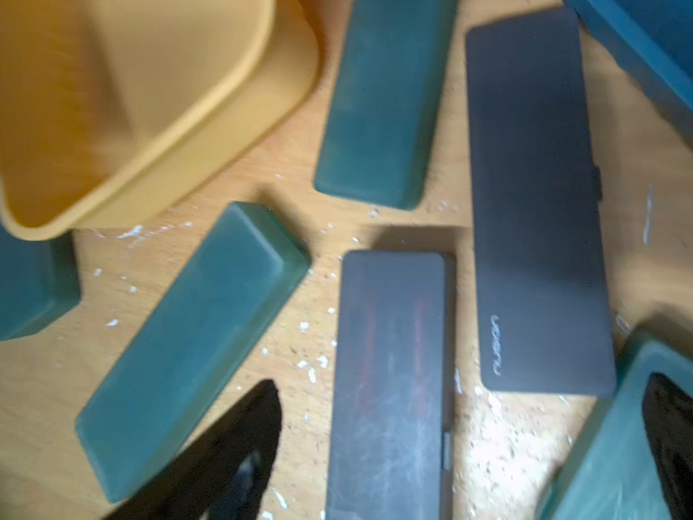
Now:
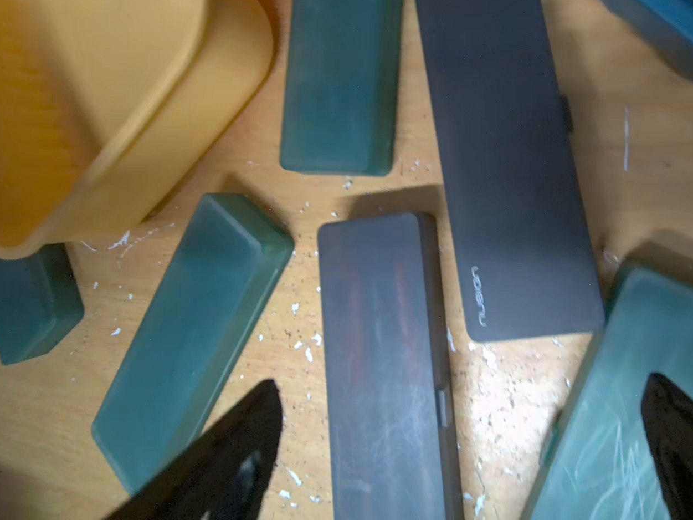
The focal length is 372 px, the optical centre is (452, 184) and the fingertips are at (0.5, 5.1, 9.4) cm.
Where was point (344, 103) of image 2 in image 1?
[384, 136]
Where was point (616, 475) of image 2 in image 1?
out of view
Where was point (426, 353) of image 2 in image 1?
[436, 393]
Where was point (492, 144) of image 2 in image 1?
[525, 200]
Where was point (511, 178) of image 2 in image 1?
[540, 235]
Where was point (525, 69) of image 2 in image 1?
[564, 136]
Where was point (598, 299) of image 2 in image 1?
[612, 364]
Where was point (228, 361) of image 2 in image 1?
[229, 370]
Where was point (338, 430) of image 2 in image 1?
[337, 458]
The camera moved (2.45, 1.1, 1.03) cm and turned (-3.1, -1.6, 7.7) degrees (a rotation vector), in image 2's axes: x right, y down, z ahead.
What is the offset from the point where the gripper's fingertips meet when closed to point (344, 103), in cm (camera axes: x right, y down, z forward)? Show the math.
In image 1: (384, 136)
Lens distortion: small
With the camera's turn undone = (384, 136) rotated by (3.1, 1.6, -7.7) degrees = (387, 125)
Parallax in x = 387 - 344 = 43 px
Pixels from centre = 387 - 452 = -65 px
Depth = (focal length * move right - pixels from centre * move ahead) / parallax = (372 * 2.45 - (-65) * 1.03) / 43 = (911.4 - (-66.95)) / 43 = 978.35 / 43 = 22.8 cm
Right of the camera ~ -6.6 cm
Down from the camera ~ -4.6 cm
Offset = (right, down, depth) - fingertips = (-6.6, -4.6, 22.8) - (0.5, 5.1, 9.4) = (-7.1, -9.7, 13.4) cm
Between the fingers? no
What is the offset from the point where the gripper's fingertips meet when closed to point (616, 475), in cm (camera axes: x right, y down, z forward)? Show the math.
In image 1: out of view, so can't triangulate
Depth by eye ~ 16.5 cm
Right of the camera ~ 7.3 cm
Down from the camera ~ 12.1 cm
Offset = (right, down, depth) - fingertips = (7.3, 12.1, 16.5) - (0.5, 5.1, 9.4) = (6.8, 7.0, 7.1) cm
Between the fingers? no
